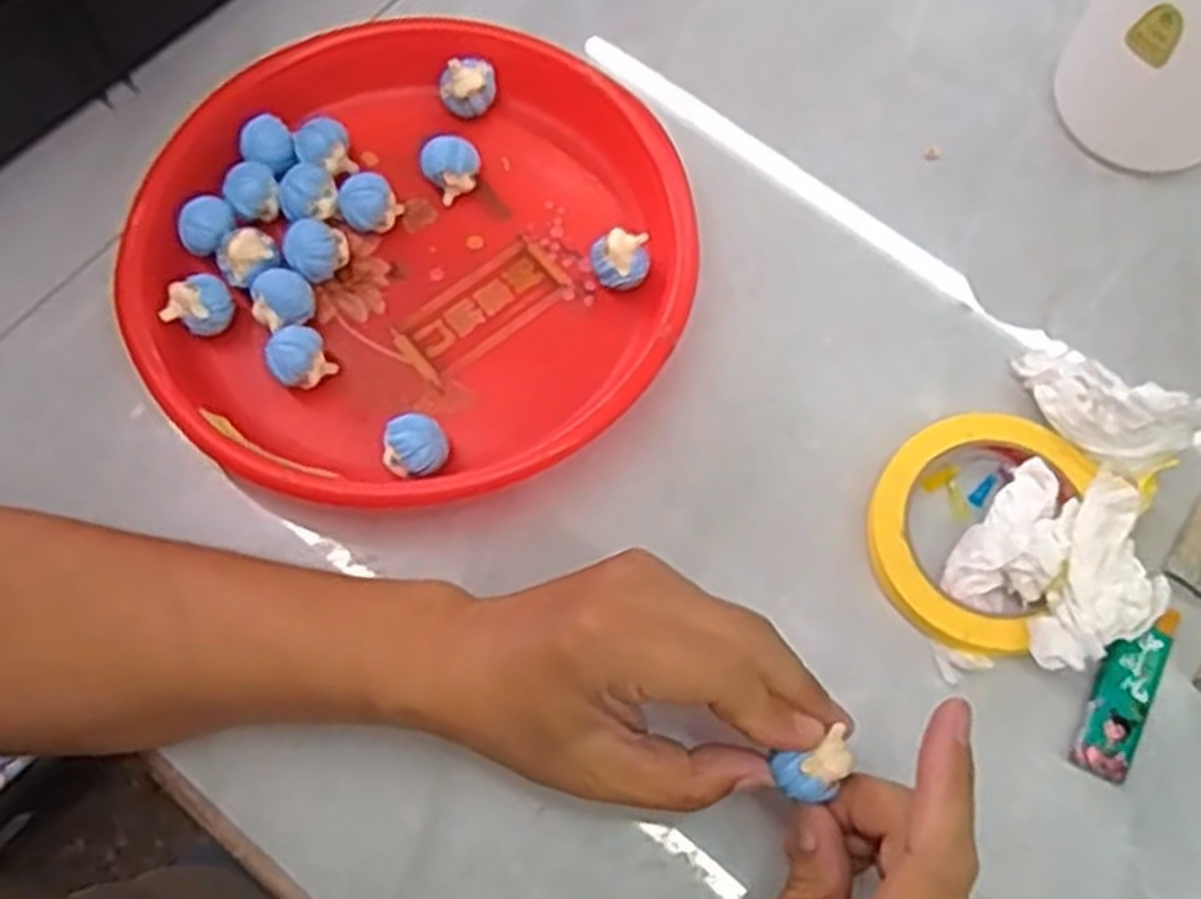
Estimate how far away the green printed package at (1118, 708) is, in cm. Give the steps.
Edges: (1169, 609), (1108, 782)
Physical size ≈ 7.8 cm
Size in pixels = √((1169 - 1108)² + (782 - 609)²) = 183 px
Focal length ≈ 1050 px
Depth = focal length × physical size / size in pixels = 1050 × 7.8 / 183 = 44.8 cm
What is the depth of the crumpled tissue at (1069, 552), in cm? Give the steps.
Edges: (992, 500), (1152, 626)
Physical size ≈ 8.7 cm
Size in pixels = √((1152 - 992)² + (626 - 500)²) = 204 px
Depth = focal length × physical size / size in pixels = 1050 × 8.7 / 204 = 44.8 cm
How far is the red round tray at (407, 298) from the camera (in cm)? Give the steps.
Edges: (114, 263), (700, 263)
Physical size ≈ 27.8 cm
Size in pixels = 700 - 114 = 586 px
Depth = focal length × physical size / size in pixels = 1050 × 27.8 / 586 = 49.8 cm
